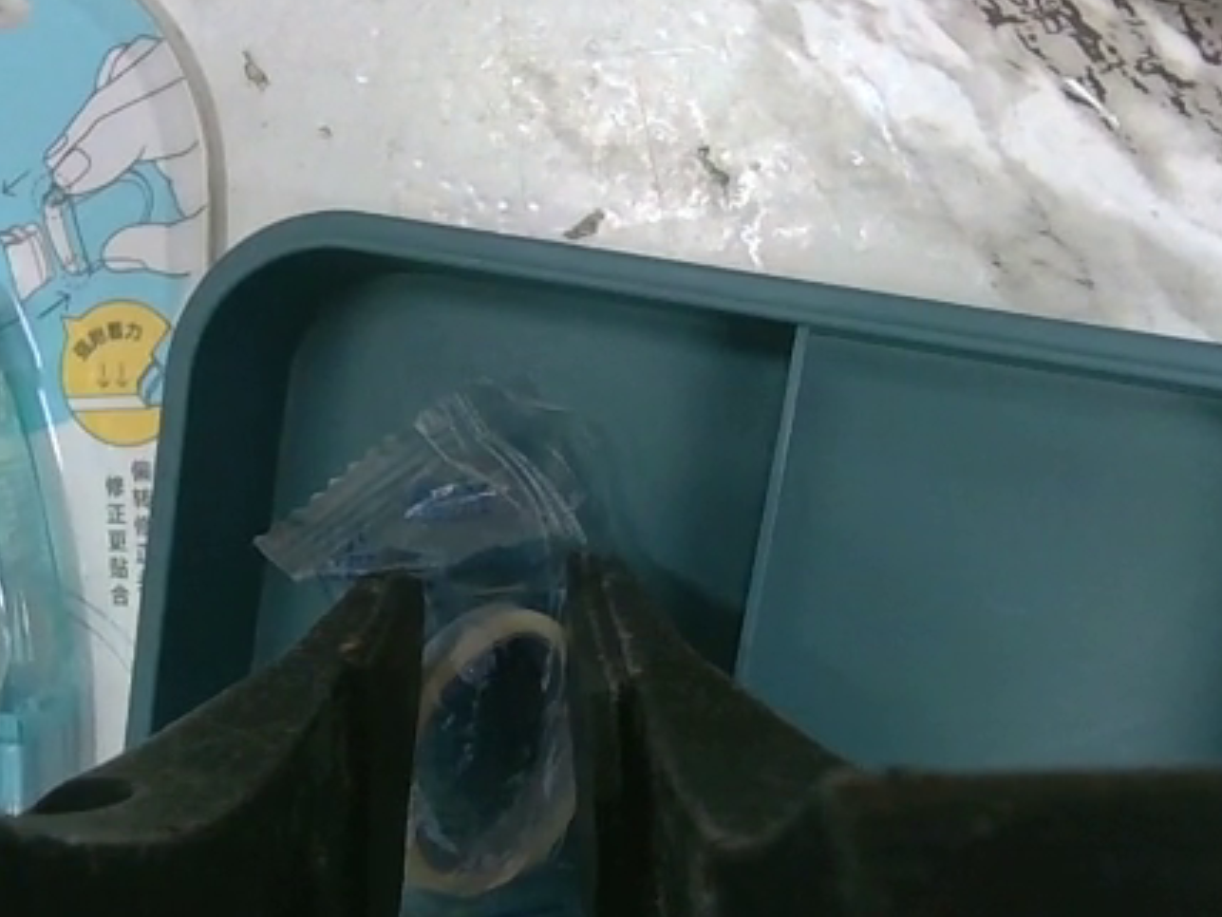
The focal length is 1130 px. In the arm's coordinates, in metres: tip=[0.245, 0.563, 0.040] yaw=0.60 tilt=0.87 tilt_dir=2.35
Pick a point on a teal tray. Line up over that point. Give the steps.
Teal tray: pixel (981, 539)
Where the gripper would land: (500, 572)
Error right in the image ≈ 0.064 m
Error up in the image ≈ 0.005 m
Image right, in the arm's axes = (cos(yaw), sin(yaw)) = (cos(0.60), sin(0.60)) = (0.825, 0.565)
Image up, in the arm's axes = (-sin(yaw), cos(yaw)) = (-0.565, 0.825)
Move = error right · image right + error up · image up = 0.064 · (0.825, 0.565) + 0.005 · (-0.565, 0.825) = (0.050, 0.040) m
Goal = tip + move = (0.245, 0.563) + (0.050, 0.040) = (0.295, 0.603) m
Distance to move = √(0.050² + 0.040²) = 0.064 m
Lined up before the move (within 0.02 m)? 0.064 ≥ 0.02, so no
